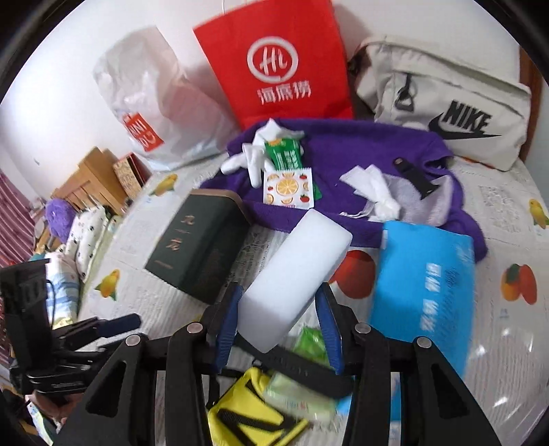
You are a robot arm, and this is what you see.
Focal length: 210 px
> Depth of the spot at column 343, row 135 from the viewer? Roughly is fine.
About 325 mm.
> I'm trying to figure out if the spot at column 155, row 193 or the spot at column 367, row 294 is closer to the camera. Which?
The spot at column 367, row 294.
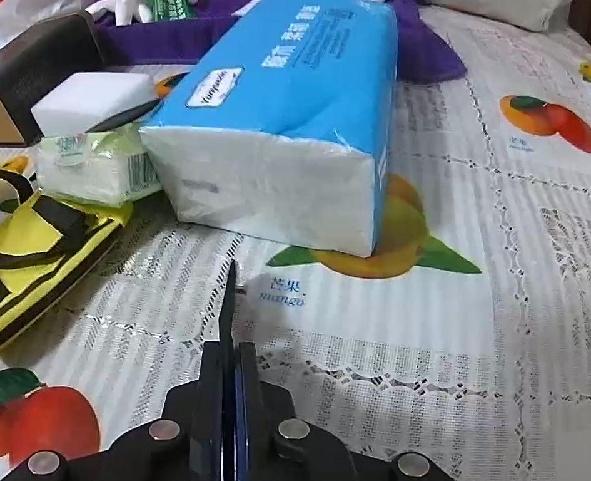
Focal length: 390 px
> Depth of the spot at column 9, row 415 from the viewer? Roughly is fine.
About 112 mm.
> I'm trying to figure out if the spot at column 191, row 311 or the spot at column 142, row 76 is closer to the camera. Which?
The spot at column 191, row 311.
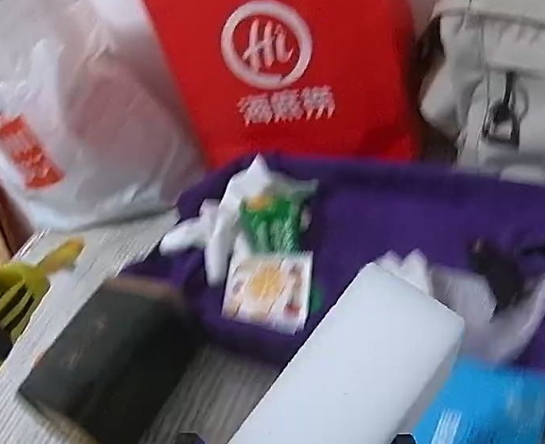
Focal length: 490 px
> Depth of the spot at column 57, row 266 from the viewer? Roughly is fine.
About 530 mm.
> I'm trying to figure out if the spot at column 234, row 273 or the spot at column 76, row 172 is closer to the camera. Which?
The spot at column 234, row 273.
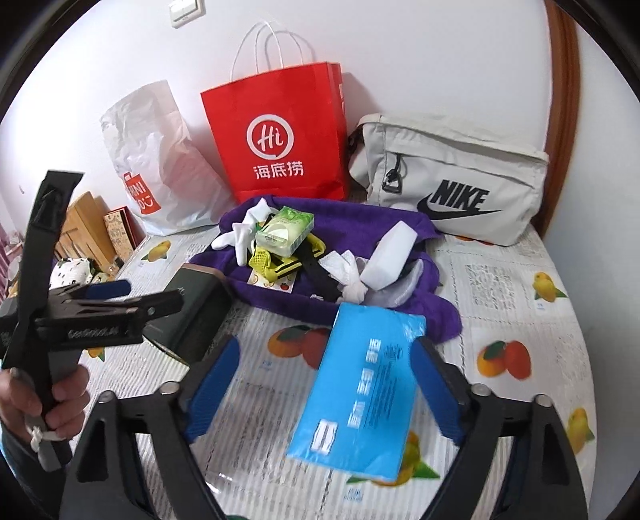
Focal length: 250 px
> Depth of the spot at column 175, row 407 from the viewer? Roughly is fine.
About 63 mm.
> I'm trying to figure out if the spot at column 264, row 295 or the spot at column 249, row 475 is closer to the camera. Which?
The spot at column 249, row 475.
